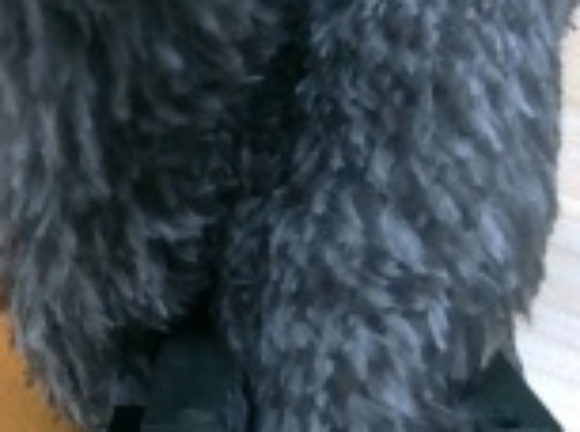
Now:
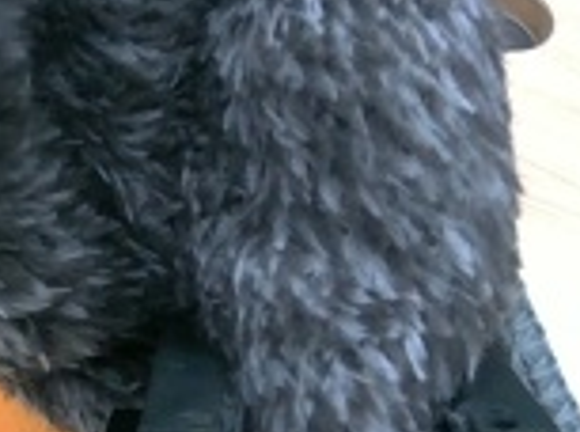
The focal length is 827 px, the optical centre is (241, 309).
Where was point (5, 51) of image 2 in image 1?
moved
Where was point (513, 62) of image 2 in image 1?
out of view
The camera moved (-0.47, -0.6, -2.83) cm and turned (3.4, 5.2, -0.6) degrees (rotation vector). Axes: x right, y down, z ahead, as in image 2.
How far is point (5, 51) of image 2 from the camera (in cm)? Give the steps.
In image 1: it moved, so can't triangulate
Estimated depth ≈ 7.4 cm
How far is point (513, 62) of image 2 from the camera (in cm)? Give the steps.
In image 1: out of view, so can't triangulate
Estimated depth ≈ 33.2 cm
